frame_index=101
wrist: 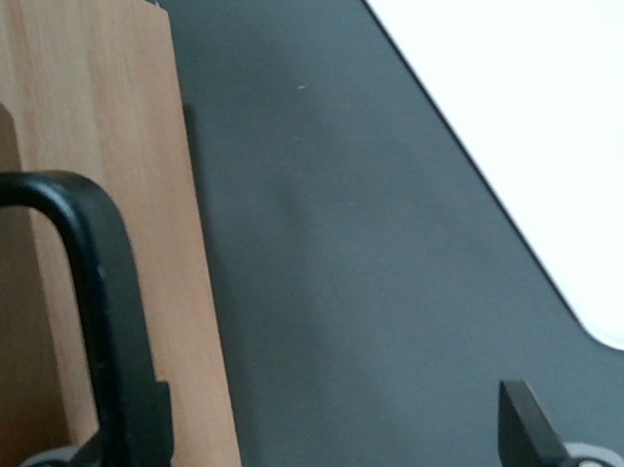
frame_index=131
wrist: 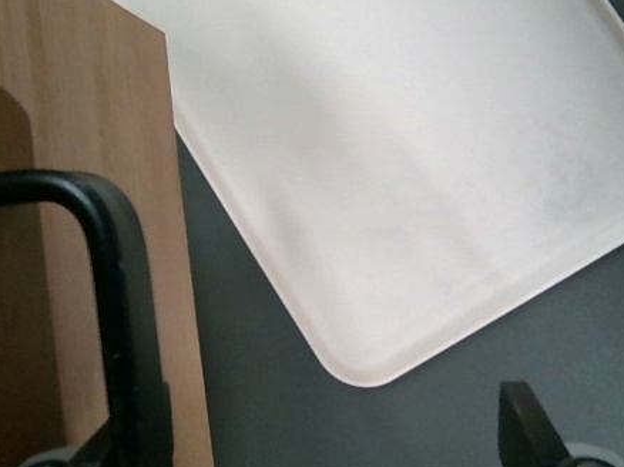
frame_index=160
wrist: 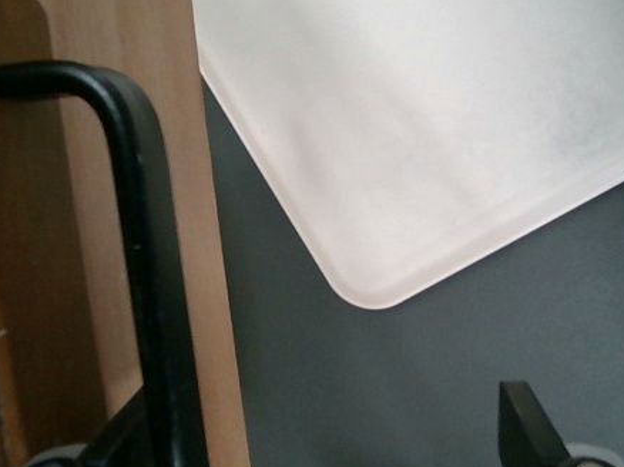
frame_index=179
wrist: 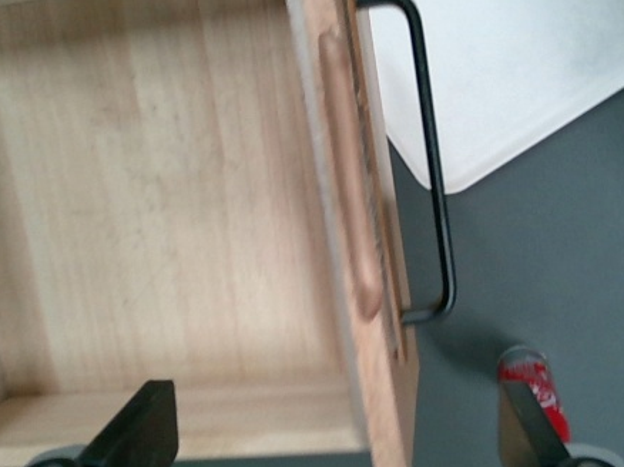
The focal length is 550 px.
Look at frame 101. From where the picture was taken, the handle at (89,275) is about 11.1 centimetres away.
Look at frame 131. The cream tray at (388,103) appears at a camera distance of 34.5 centimetres.
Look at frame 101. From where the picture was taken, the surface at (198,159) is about 40.3 centimetres away.
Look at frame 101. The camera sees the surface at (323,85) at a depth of 36.7 centimetres.
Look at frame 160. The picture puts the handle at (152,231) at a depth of 11.6 centimetres.
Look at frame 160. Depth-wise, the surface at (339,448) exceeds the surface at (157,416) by 29.7 centimetres.
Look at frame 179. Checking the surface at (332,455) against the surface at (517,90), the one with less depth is the surface at (517,90).
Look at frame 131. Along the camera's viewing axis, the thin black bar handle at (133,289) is 11.7 centimetres out.
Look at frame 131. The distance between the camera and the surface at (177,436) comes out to 20.7 centimetres.
